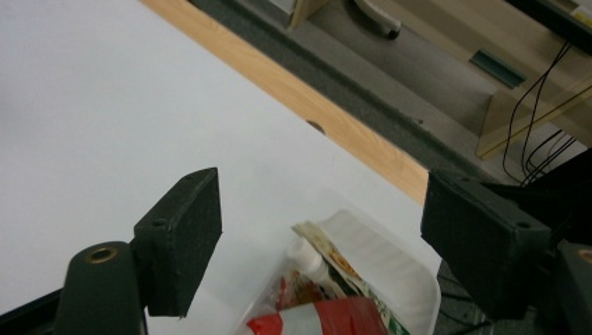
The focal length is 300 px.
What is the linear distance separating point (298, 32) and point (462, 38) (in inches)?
30.38

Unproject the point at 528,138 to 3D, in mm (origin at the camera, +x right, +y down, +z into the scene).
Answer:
(1110, -135, 1433)

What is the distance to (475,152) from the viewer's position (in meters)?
1.492

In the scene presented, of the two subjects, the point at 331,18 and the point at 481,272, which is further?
the point at 331,18

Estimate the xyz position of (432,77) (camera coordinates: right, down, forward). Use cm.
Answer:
(76.9, -50.5, 169.9)

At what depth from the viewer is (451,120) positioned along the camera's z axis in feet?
5.118

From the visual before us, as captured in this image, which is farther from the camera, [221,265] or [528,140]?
[528,140]

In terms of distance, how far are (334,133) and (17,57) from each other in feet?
1.441

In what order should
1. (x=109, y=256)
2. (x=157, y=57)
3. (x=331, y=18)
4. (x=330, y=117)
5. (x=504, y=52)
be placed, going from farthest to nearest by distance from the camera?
(x=331, y=18), (x=504, y=52), (x=330, y=117), (x=157, y=57), (x=109, y=256)

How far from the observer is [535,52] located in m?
1.096

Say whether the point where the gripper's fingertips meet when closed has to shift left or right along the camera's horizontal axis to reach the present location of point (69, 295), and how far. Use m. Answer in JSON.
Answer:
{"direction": "left", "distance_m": 0.048}

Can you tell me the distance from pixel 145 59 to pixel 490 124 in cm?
164.4

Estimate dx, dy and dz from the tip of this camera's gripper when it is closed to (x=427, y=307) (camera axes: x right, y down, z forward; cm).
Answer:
(12.1, 13.2, 18.4)

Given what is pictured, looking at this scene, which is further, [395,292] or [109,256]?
[395,292]

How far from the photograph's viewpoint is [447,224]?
0.287 ft

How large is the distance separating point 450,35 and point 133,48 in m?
1.216

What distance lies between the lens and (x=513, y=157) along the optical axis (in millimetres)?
1474

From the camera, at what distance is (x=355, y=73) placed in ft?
5.023

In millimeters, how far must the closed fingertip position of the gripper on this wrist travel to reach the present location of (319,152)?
333

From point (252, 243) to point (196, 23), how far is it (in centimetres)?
40.5

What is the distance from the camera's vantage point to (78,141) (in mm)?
352

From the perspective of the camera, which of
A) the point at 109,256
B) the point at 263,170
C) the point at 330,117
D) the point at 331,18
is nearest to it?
the point at 109,256

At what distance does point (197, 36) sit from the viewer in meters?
0.513

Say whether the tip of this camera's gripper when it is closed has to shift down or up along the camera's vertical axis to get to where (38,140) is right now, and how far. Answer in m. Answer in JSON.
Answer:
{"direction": "up", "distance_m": 0.037}

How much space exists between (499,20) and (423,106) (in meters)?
0.520

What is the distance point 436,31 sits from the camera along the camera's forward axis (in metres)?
1.236

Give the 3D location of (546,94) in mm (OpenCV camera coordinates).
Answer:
(969, -282, 1160)
